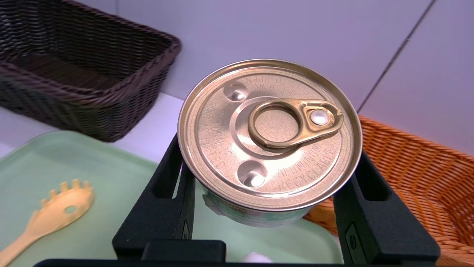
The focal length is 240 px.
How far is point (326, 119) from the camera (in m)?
0.09
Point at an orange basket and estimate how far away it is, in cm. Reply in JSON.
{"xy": [427, 171], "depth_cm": 36.4}
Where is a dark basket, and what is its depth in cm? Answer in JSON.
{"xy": [86, 60], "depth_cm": 41.2}
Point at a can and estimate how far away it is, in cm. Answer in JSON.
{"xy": [270, 130], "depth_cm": 9.3}
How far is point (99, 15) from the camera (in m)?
0.37
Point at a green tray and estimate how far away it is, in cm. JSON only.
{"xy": [63, 156], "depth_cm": 28.7}
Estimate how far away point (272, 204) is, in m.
0.08
